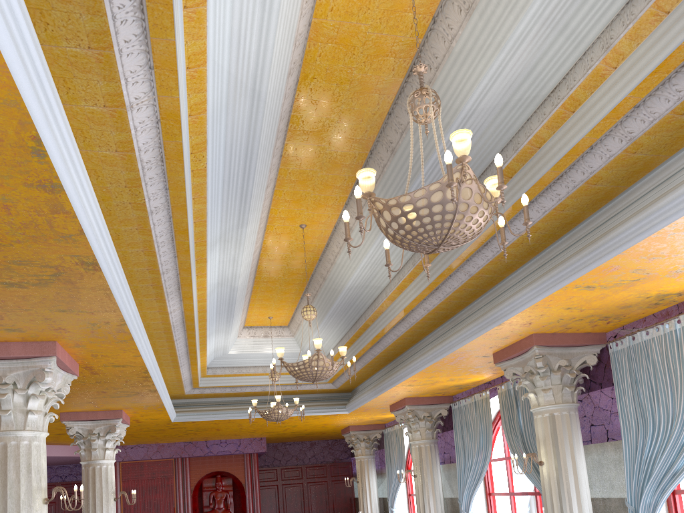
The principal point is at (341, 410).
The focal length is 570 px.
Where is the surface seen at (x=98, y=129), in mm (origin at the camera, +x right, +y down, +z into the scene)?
(-1471, -1698, 3455)

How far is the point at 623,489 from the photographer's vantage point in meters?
7.23

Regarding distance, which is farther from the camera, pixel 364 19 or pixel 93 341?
pixel 93 341

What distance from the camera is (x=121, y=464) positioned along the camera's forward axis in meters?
17.0

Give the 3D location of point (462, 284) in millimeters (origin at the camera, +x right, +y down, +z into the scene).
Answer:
(1424, -1489, 6755)

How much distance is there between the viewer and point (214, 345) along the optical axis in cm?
1091

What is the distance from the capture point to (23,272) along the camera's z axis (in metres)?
4.09

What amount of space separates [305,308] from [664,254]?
13.1 ft

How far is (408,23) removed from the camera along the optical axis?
169 inches

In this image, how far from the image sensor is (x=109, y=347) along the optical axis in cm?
620

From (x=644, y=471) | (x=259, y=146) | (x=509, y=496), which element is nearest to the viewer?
(x=259, y=146)

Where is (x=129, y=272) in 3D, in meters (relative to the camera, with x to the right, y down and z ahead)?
(-2.09, -1.36, 5.64)

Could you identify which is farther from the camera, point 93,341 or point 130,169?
point 93,341

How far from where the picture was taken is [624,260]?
4813 mm

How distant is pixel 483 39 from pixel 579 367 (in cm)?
450

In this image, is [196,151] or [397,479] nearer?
[196,151]

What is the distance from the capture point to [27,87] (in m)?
2.34

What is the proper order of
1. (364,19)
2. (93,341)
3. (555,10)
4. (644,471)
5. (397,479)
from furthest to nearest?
(397,479) > (644,471) > (93,341) > (364,19) > (555,10)

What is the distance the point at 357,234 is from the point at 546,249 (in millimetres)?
2354

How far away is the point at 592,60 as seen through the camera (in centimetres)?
371

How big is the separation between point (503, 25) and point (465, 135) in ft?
5.05

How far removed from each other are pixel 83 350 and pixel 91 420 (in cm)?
455

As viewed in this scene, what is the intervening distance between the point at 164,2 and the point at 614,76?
283 centimetres
